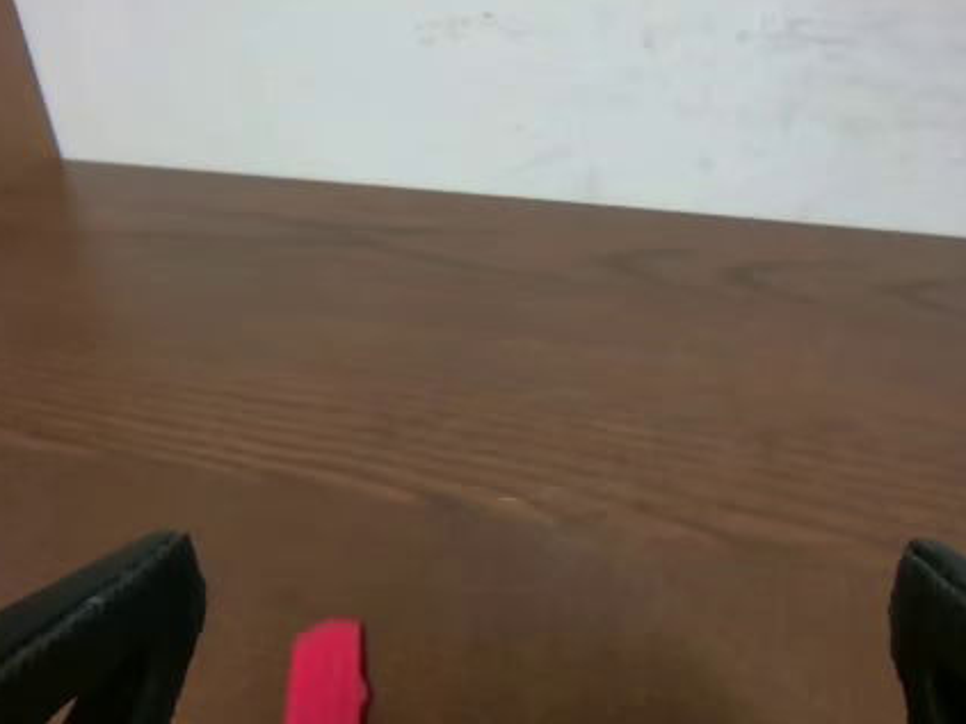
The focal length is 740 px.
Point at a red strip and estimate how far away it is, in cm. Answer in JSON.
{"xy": [329, 688], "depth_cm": 24.7}
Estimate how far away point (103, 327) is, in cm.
44.6
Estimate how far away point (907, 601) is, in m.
0.091
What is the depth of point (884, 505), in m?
0.337
